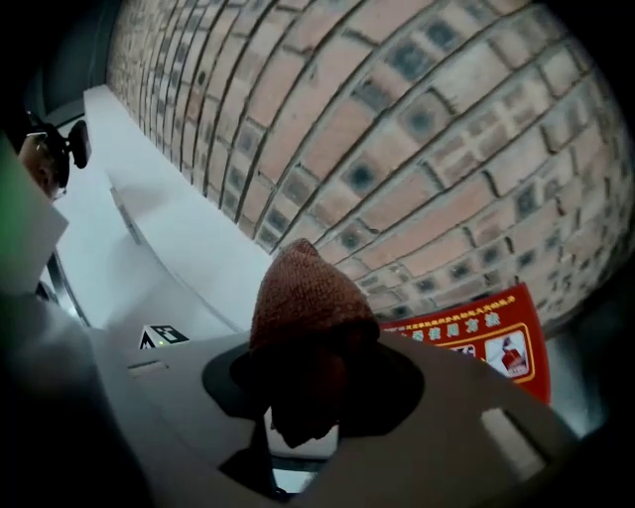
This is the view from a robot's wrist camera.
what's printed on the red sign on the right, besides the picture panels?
Yellow Chinese characters
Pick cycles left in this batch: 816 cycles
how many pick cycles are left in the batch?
816 cycles
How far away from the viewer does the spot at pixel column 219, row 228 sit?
approx. 33.9 centimeters
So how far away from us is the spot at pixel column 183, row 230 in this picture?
approx. 29.5 centimeters
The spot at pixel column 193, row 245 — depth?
approx. 30.2 centimeters
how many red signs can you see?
There is one red sign.
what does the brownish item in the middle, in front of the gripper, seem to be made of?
It looks like a soft, textured fabric.
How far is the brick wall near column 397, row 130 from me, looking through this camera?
approx. 13.6 centimeters
